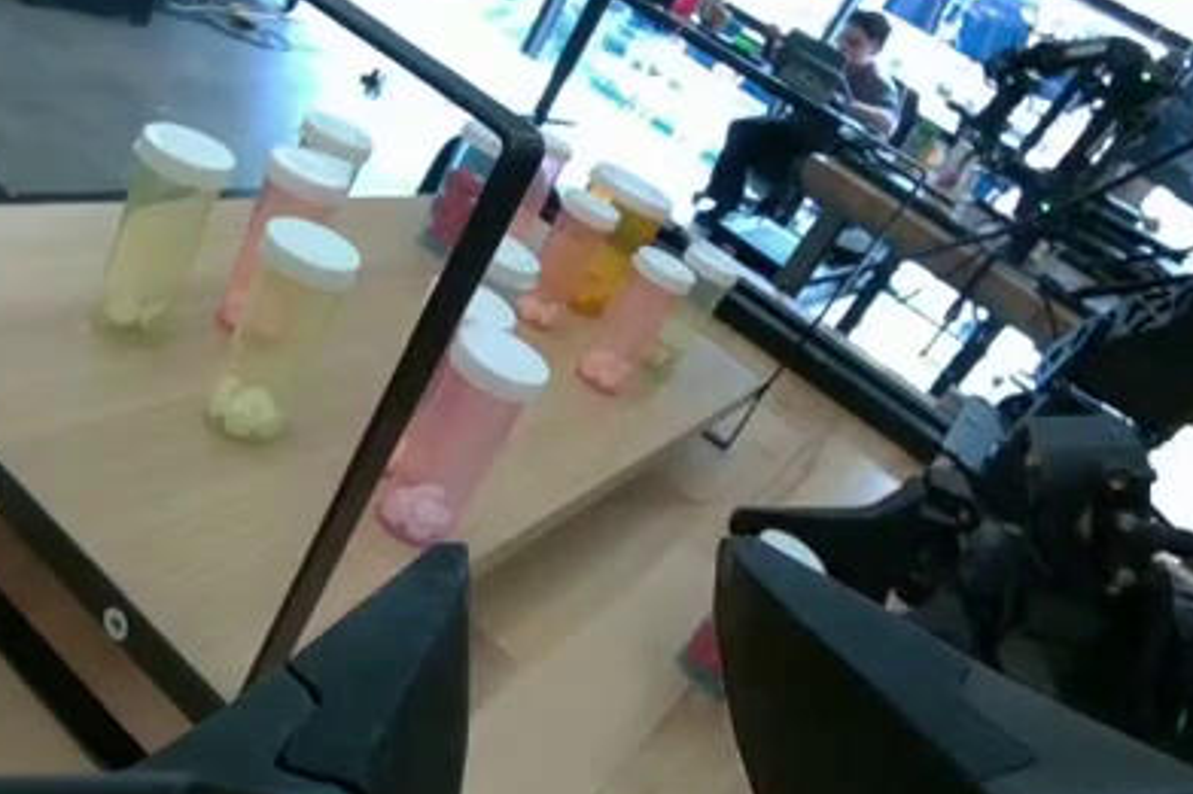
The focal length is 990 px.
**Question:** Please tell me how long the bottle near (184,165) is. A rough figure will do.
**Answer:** 7 cm, roughly.

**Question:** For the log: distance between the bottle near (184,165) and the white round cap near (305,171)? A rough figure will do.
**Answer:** Straight line: 4 cm.

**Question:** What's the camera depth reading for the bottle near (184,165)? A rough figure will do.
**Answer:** About 28 cm from the camera.

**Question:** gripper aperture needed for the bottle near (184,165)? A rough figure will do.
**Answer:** About 2 cm across.

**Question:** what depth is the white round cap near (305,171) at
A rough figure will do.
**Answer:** Its depth is about 31 cm.

